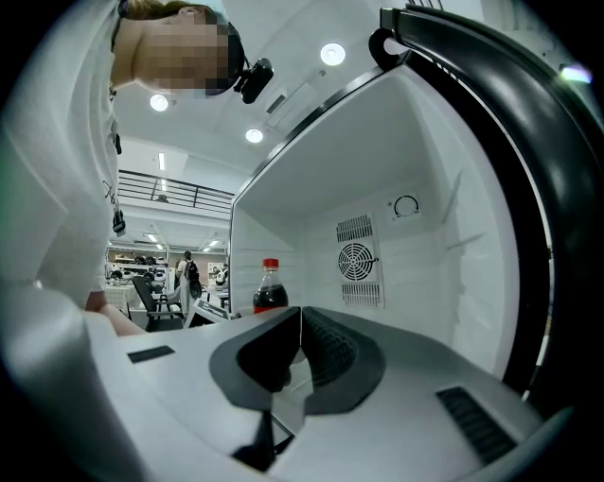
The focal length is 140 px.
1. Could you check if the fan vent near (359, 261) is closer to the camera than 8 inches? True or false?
false
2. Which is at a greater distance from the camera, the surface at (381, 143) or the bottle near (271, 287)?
the bottle near (271, 287)
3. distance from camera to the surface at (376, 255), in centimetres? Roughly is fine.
28 centimetres
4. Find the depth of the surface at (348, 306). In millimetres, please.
314 millimetres
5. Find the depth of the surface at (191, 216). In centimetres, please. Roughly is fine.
338 centimetres
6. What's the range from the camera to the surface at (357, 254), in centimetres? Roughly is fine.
31 centimetres
